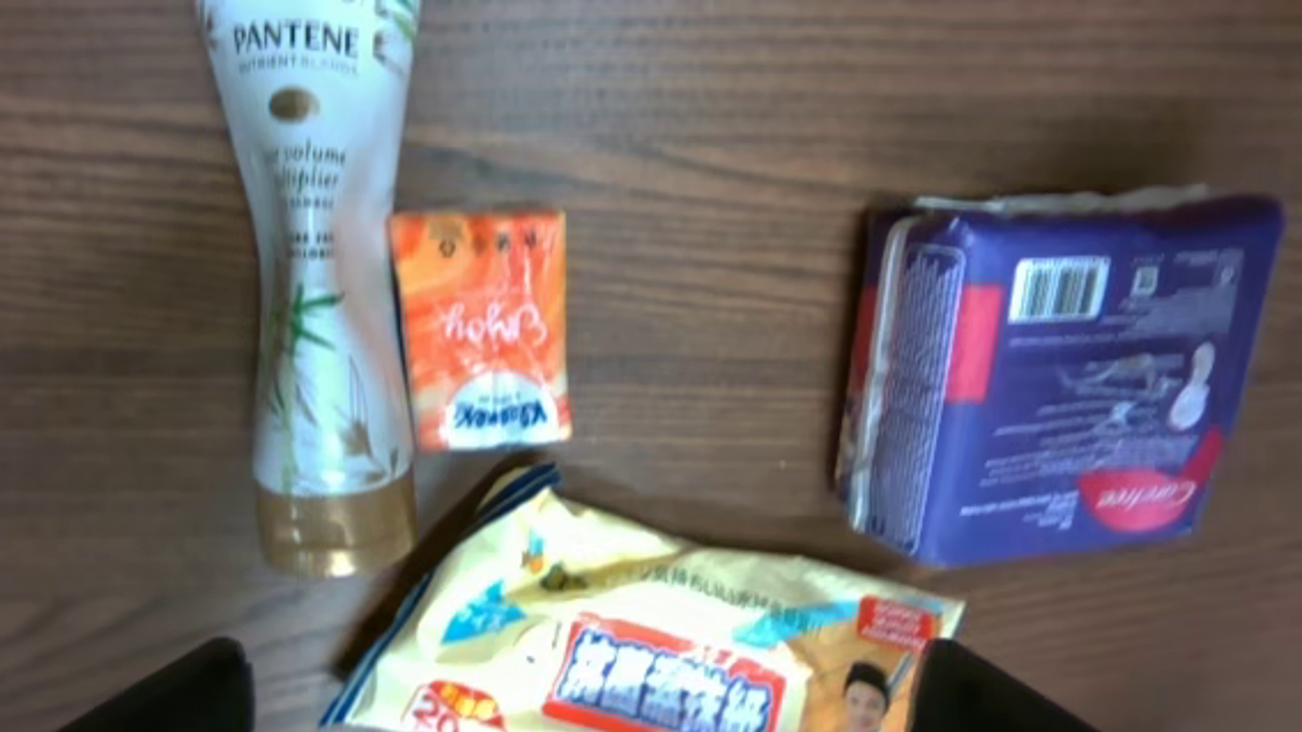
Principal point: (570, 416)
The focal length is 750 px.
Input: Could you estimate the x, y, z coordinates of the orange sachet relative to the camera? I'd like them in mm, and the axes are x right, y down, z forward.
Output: -25, -26, 225
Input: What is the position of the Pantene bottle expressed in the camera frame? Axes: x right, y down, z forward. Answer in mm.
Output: -63, -29, 189
